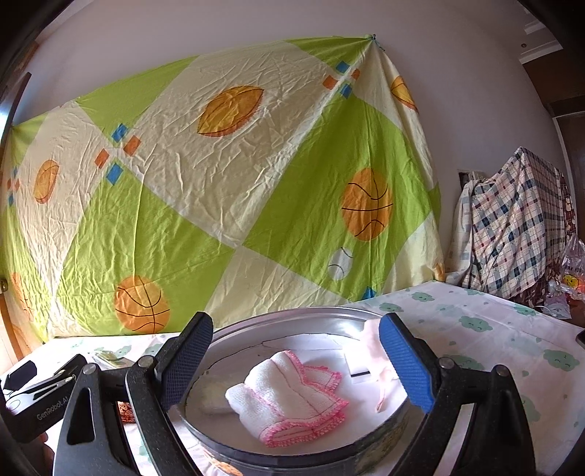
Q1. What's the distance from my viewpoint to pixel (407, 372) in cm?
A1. ~7.5cm.

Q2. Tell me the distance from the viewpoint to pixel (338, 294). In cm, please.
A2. ~49.8cm.

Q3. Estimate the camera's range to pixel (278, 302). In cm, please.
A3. ~48.6cm.

